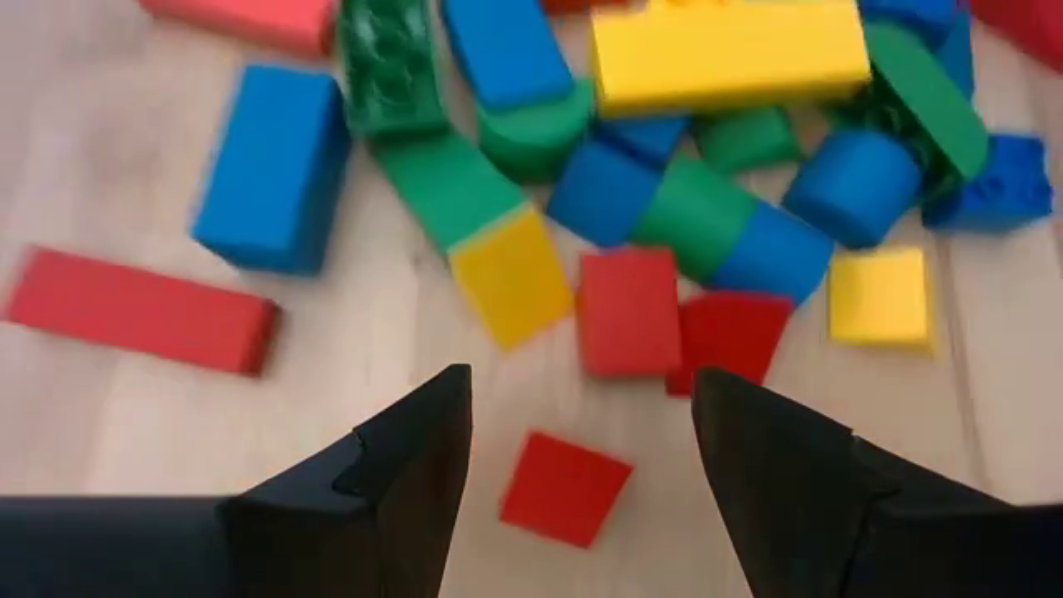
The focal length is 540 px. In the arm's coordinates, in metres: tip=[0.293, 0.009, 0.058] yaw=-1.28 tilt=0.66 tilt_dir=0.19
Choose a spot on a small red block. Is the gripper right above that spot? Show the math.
Small red block: at (565, 487)
Going straight down, the gripper lands at: (551, 426)
Gap right in the image ≈ 0.004 m
Gap up in the image ≈ -0.019 m
Image right, in the arm's axes = (cos(yaw), sin(yaw)) = (cos(-1.28), sin(-1.28)) = (0.287, -0.958)
Image up, in the arm's axes = (-sin(yaw), cos(yaw)) = (0.958, 0.287)
Move = gap right * image right + gap up * image up = 0.004 * (0.287, -0.958) + (-0.019) * (0.958, 0.287) = (-0.017, -0.009) m
Goal = tip + move = (0.293, 0.009) + (-0.017, -0.009) = (0.276, 0.000) m
Distance to move = sqrt((-0.017)^2 + (-0.009)^2) = 0.019 m
Lined up (within 0.02 m)? 0.019 < 0.02, so yes
